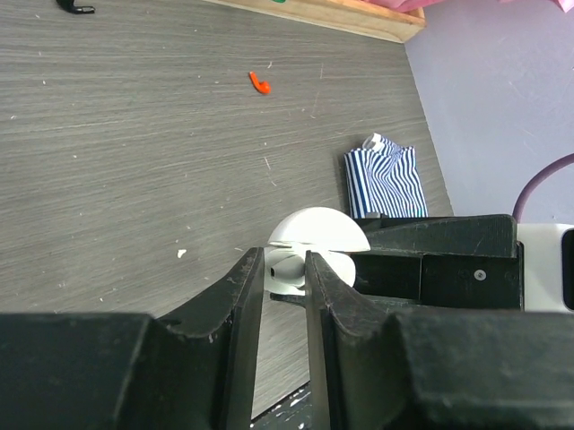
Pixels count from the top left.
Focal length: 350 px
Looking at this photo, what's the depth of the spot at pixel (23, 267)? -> Maybe 28 cm.
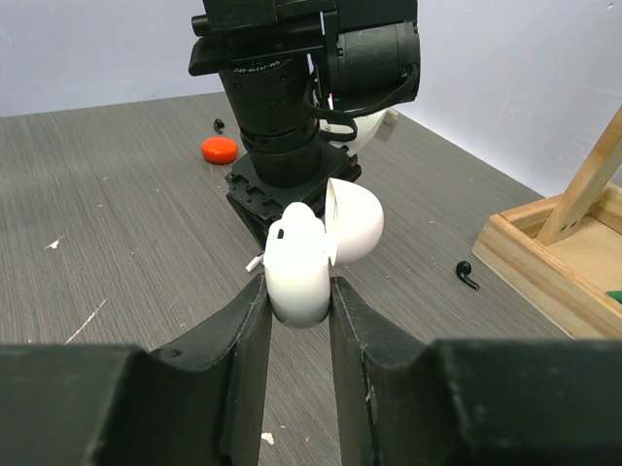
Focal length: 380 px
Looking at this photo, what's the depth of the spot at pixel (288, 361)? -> Maybe 30 cm.
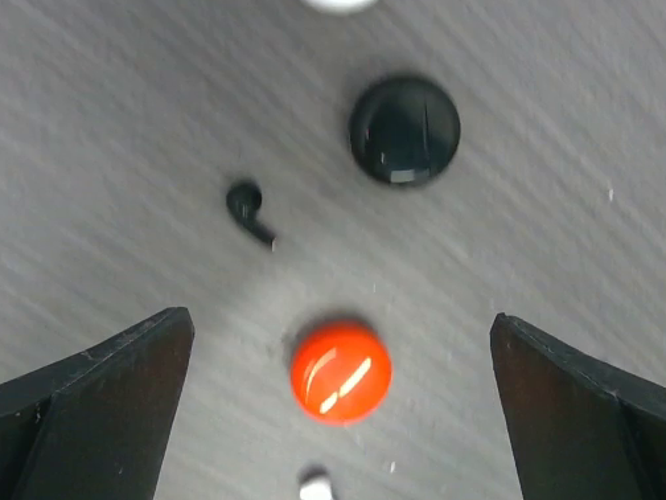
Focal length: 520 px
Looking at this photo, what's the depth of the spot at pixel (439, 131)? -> Maybe 22 cm.
